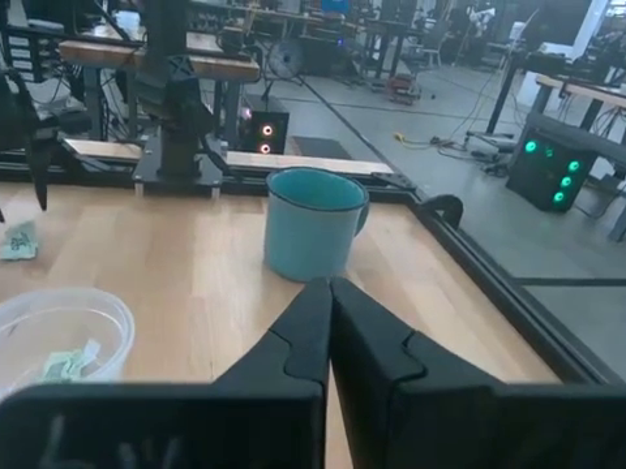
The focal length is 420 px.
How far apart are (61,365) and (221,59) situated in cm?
171.6

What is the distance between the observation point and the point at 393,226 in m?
0.627

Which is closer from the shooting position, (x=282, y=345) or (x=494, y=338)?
(x=282, y=345)

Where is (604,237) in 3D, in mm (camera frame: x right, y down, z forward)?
(1960, 22, 2952)

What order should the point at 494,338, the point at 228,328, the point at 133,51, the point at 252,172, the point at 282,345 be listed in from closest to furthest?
1. the point at 282,345
2. the point at 228,328
3. the point at 494,338
4. the point at 252,172
5. the point at 133,51

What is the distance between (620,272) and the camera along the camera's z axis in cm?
253.8

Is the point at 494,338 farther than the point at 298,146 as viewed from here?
No

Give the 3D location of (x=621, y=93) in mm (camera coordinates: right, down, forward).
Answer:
(2121, -975, 3022)

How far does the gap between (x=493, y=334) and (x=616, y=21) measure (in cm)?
408.9

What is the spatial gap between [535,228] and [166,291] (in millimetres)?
2963

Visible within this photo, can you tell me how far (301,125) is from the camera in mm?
3700

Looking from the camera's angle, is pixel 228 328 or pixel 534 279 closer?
pixel 228 328

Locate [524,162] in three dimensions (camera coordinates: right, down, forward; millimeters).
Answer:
(1672, -573, 3442)

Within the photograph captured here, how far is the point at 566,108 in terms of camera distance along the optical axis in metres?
3.690

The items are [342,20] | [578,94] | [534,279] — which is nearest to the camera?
[534,279]

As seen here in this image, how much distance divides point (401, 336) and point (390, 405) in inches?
0.51

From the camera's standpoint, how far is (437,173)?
3577mm

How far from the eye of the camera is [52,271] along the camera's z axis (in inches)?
16.15

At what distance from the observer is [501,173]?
3819mm

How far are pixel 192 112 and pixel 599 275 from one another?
2628 millimetres

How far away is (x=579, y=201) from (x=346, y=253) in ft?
11.769

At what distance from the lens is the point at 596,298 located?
2230 mm

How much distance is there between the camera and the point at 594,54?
350.1 centimetres
